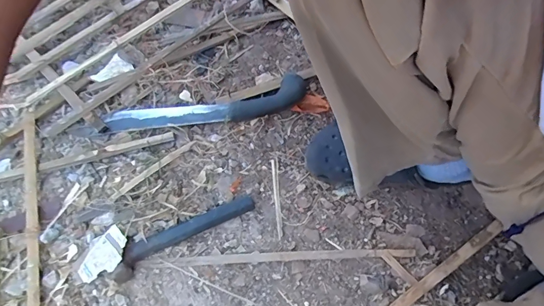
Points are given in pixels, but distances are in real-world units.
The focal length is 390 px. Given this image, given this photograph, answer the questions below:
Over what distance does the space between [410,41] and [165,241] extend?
0.479 meters

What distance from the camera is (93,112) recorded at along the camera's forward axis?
27.87 inches

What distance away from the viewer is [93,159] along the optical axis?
0.679 metres

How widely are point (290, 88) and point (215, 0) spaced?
316mm

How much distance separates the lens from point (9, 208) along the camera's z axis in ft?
2.166

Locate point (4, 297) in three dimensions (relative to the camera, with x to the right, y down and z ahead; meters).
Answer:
(-0.394, 0.213, 0.582)

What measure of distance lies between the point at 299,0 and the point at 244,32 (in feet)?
1.851

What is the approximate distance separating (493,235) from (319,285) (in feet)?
0.858

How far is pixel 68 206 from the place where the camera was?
2.108 feet

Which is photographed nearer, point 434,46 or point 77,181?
point 434,46

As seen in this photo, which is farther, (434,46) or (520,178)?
(520,178)

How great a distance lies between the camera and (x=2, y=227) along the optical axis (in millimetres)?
629

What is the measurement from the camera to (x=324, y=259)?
0.593 meters

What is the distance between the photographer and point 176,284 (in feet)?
1.939

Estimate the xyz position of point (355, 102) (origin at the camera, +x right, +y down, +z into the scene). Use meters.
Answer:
(0.074, -0.044, 0.346)

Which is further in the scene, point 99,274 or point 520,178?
point 99,274

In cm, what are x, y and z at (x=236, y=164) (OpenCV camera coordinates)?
(-6.1, 1.9, 67.1)

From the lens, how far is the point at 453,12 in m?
0.214

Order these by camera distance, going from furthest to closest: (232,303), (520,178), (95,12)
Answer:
(95,12) → (232,303) → (520,178)

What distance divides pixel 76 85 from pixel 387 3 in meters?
0.699

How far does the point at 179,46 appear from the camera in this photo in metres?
0.764

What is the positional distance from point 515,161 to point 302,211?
0.322 m

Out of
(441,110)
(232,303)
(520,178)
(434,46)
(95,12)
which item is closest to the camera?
(434,46)
